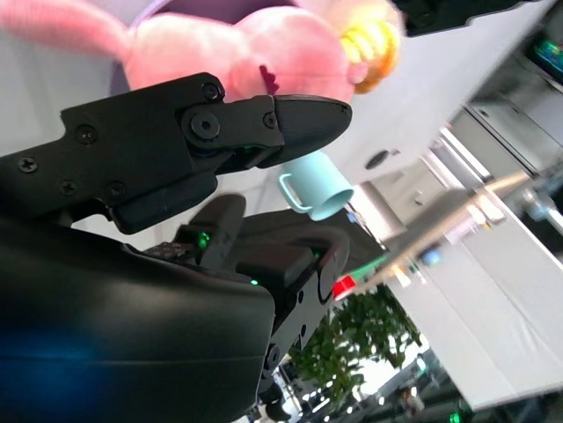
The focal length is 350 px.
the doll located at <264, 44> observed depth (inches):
9
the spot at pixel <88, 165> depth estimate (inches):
3
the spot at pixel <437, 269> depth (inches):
91
